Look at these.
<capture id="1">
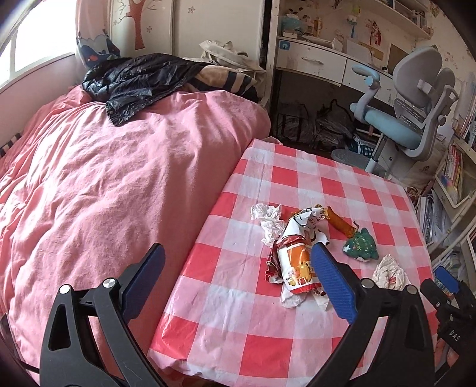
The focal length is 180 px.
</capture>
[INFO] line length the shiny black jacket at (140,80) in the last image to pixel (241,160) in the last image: 51.9 centimeters
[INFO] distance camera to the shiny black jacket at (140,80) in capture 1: 51.4 centimeters
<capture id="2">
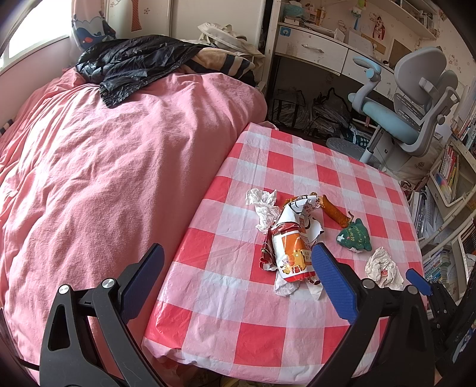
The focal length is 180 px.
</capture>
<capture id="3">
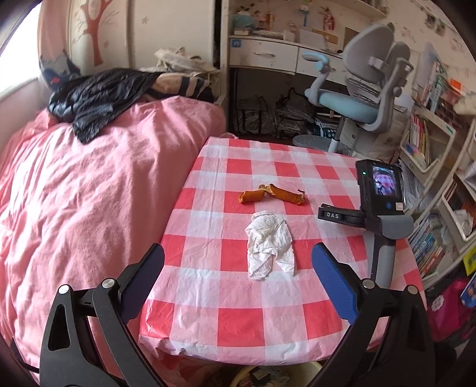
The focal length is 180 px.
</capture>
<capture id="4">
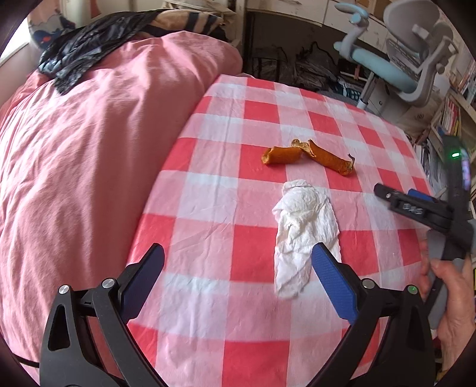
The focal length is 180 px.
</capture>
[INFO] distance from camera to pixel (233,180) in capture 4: 19.7 centimeters
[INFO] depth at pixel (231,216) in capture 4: 17.5 centimeters
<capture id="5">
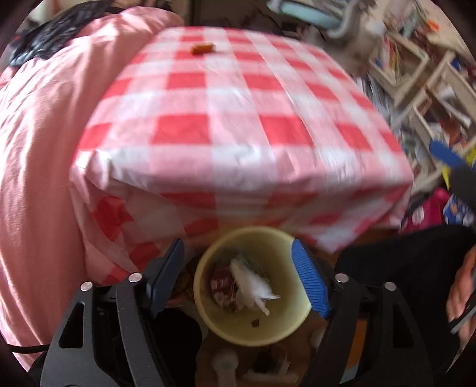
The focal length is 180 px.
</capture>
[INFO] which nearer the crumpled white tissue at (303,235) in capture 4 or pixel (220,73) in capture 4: the crumpled white tissue at (303,235) in capture 4
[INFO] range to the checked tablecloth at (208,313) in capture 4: 12.6 centimeters
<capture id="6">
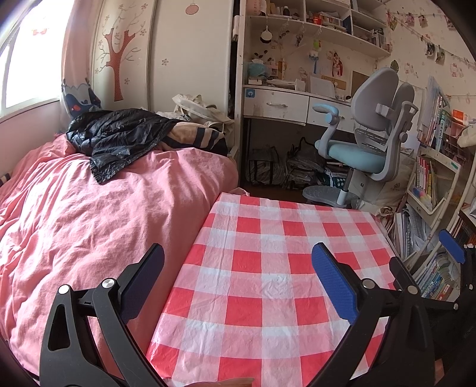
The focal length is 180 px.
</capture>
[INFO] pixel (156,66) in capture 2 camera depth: 46.7 centimeters
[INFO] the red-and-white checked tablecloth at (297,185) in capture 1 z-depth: 35.7 centimeters
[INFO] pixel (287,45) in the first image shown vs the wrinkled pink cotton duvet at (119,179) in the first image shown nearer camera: the wrinkled pink cotton duvet at (119,179) in the first image shown
